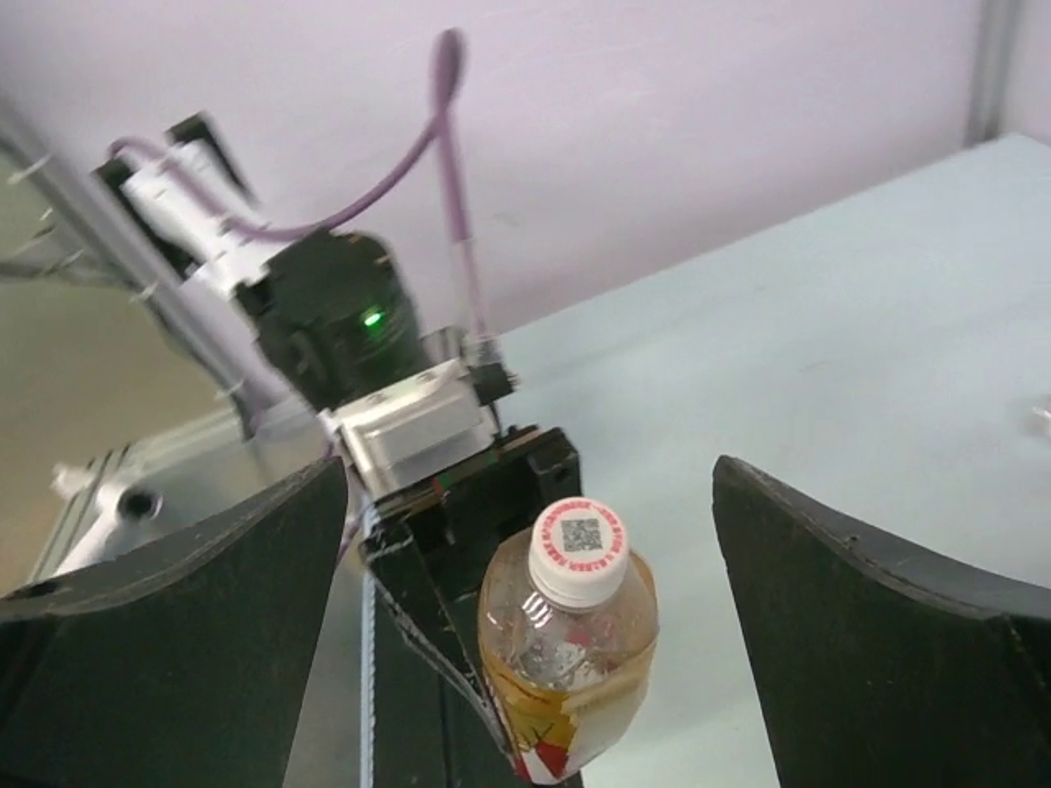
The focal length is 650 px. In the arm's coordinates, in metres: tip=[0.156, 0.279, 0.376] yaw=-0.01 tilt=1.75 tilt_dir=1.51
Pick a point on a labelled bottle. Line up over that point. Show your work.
Labelled bottle: pixel (567, 606)
Going straight down, the gripper lands at: (622, 666)
Offset right in the image: about -0.009 m
Offset up in the image: about 0.007 m
Image right, in the arm's axes = (cos(yaw), sin(yaw)) = (cos(-0.01), sin(-0.01)) = (1.000, -0.010)
Image up, in the arm's axes = (-sin(yaw), cos(yaw)) = (0.010, 1.000)
Move = offset right * image right + offset up * image up = -0.009 * (1.000, -0.010) + 0.007 * (0.010, 1.000) = (-0.009, 0.007) m
Goal = tip + move = (0.156, 0.279) + (-0.009, 0.007) = (0.147, 0.286) m
Length of the move = sqrt((-0.009)^2 + 0.007^2) = 0.011 m
Lined up to begin with (within 0.02 m)? 0.011 < 0.02, so yes
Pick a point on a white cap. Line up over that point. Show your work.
White cap: pixel (578, 549)
Going straight down, the gripper lands at: (622, 666)
Offset right in the image: about -0.001 m
Offset up in the image: about 0.014 m
Image right, in the arm's axes = (cos(yaw), sin(yaw)) = (cos(-0.01), sin(-0.01)) = (1.000, -0.010)
Image up, in the arm's axes = (-sin(yaw), cos(yaw)) = (0.010, 1.000)
Move = offset right * image right + offset up * image up = -0.001 * (1.000, -0.010) + 0.014 * (0.010, 1.000) = (-0.001, 0.014) m
Goal = tip + move = (0.156, 0.279) + (-0.001, 0.014) = (0.155, 0.293) m
Length of the move = sqrt((-0.001)^2 + 0.014^2) = 0.014 m
Lined up to begin with (within 0.02 m)? 0.014 < 0.02, so yes
